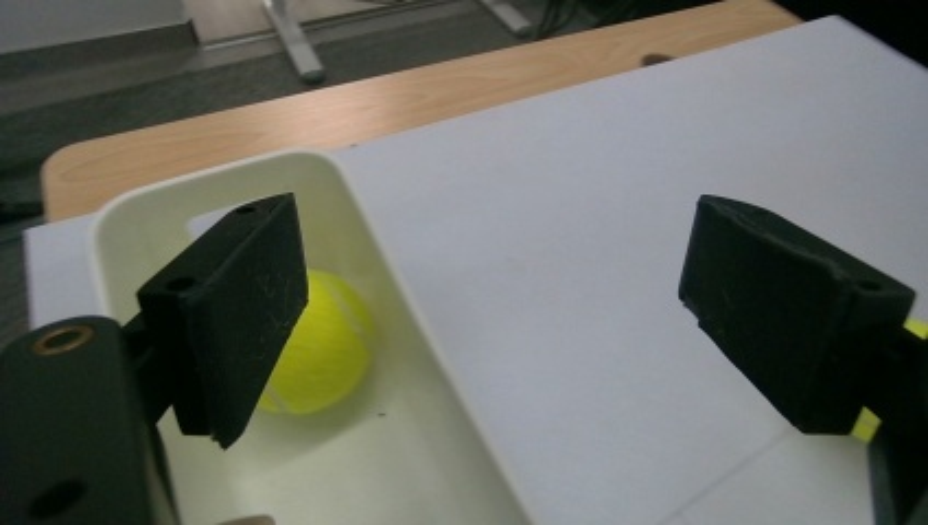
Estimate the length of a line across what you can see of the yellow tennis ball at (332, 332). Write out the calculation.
True size ~ 6.3 cm
Opposite edges: (302, 414), (350, 287)
Size in the image = sqrt((350 - 302)**2 + (414 - 287)**2) = 136 px
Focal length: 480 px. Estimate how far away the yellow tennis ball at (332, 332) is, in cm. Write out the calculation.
Distance = focal length * true size / size in the image = 480 * 6.3 / 136 = 22.2 cm
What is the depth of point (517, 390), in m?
0.25
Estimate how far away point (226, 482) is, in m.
0.21
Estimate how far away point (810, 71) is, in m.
0.48
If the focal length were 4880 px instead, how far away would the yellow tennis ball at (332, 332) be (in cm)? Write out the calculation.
Distance = focal length * true size / size in the image = 4880 * 6.3 / 136 = 226.1 cm
